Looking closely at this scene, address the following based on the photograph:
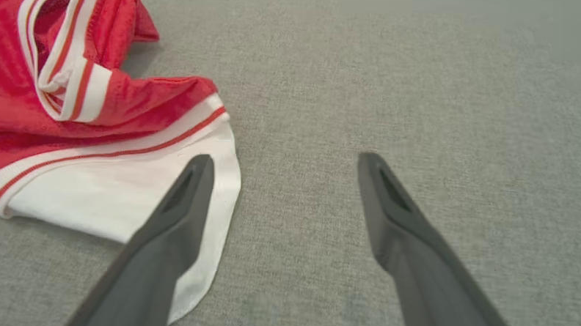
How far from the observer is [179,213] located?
8.8cm

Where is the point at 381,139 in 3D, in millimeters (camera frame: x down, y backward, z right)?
(-15, -228, 57)

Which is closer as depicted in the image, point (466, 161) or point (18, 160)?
point (18, 160)

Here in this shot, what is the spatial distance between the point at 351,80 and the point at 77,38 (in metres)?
0.18

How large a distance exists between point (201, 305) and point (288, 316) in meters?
0.04

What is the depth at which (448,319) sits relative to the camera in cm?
6.5

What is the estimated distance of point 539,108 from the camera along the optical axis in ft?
0.82

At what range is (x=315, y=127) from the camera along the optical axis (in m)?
0.23

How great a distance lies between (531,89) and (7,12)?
0.36 meters

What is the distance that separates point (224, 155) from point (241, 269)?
60mm

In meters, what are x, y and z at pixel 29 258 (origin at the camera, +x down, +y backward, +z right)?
(0.049, -0.178, -0.132)

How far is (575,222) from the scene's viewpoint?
7.86 inches

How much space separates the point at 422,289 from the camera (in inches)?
2.78

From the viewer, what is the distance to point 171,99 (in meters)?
0.19

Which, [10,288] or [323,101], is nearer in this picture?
[10,288]

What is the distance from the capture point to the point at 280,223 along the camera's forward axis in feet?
0.63

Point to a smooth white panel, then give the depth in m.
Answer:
(125,195), 0.171 m
